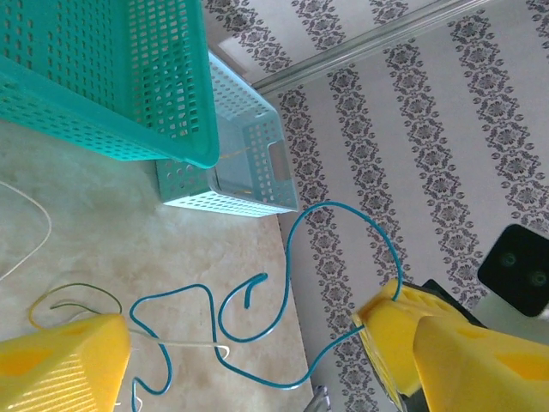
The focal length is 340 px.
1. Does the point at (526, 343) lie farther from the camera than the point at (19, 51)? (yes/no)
no
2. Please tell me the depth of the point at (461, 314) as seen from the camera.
18.2 centimeters
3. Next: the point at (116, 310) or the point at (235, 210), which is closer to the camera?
the point at (116, 310)
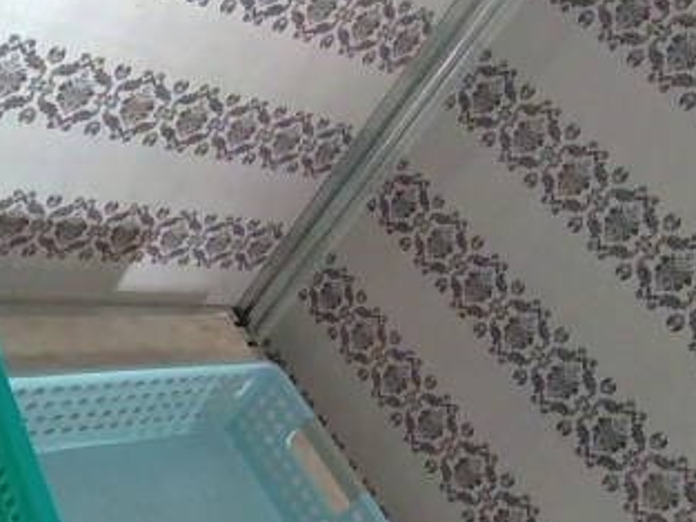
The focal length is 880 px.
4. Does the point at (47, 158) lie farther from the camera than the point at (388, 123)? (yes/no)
no
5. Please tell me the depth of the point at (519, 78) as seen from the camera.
82.7 centimeters
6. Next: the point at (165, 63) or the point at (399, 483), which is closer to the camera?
the point at (165, 63)
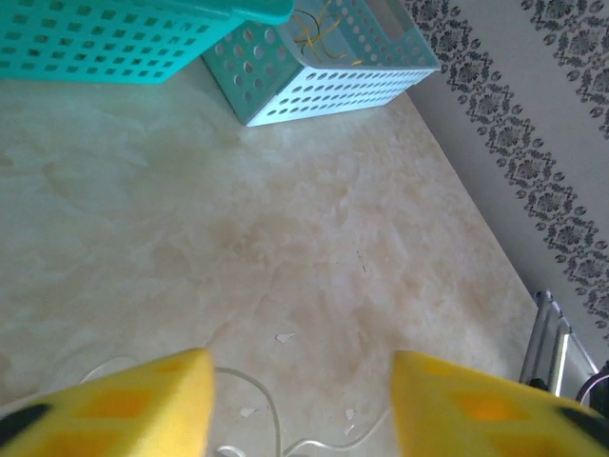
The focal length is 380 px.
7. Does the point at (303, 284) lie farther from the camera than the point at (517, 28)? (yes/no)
no
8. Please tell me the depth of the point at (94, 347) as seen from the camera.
17.7 centimeters
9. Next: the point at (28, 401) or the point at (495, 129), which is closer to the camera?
the point at (28, 401)
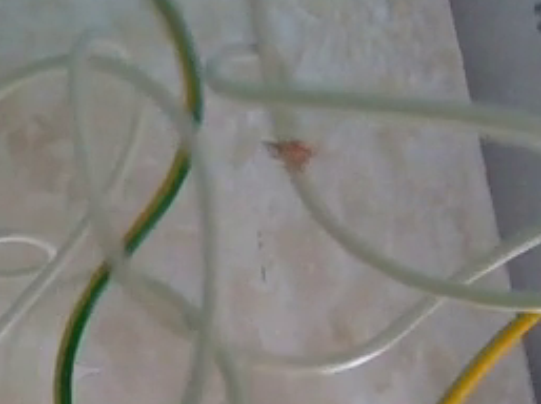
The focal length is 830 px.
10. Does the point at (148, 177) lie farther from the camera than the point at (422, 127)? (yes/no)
no
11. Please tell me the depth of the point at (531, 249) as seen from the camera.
67.3 centimeters
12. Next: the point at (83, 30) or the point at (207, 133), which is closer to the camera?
the point at (83, 30)
